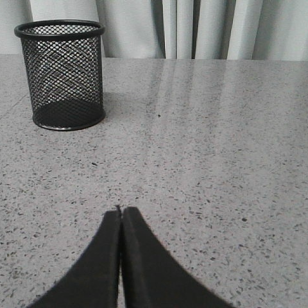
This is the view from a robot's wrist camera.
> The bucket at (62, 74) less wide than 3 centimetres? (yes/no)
No.
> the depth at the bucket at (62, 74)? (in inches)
12.3 inches.
